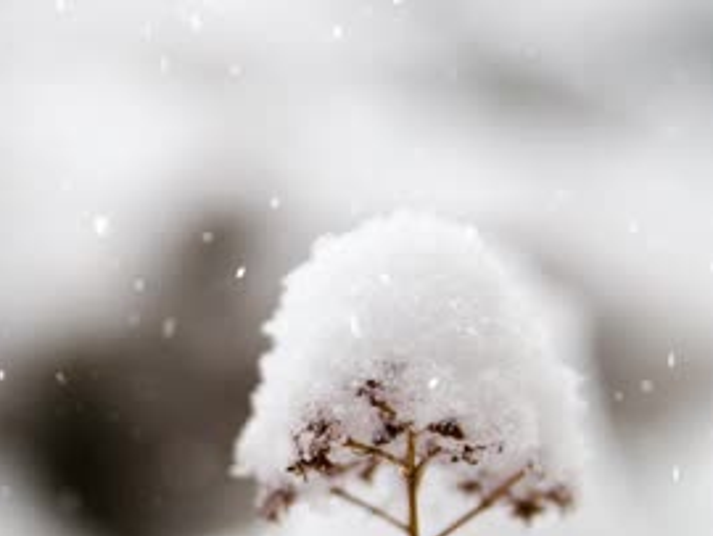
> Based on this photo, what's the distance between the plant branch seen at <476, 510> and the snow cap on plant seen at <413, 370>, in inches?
The distance separating the plant branch seen at <476, 510> and the snow cap on plant seen at <413, 370> is roughly 1 in.
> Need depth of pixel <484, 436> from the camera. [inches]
The distance from the camera to pixel <484, 436> is 16 in.
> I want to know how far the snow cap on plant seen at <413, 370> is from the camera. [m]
Relative to the camera, the snow cap on plant seen at <413, 370> sits at a depth of 0.41 m.
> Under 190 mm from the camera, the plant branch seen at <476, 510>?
no
